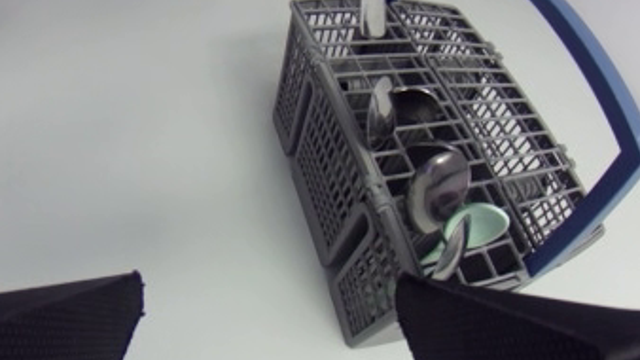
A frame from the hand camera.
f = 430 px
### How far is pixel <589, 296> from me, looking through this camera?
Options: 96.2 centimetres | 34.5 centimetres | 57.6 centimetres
34.5 centimetres

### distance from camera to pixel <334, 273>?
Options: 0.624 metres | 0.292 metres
0.292 metres

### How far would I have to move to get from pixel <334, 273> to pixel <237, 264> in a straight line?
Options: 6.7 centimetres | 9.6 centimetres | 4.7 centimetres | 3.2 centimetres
6.7 centimetres

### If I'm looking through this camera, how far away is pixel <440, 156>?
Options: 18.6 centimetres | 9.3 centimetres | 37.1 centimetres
18.6 centimetres

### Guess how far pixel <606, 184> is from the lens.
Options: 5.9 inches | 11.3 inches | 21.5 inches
5.9 inches

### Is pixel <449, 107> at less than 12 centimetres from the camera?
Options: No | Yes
No

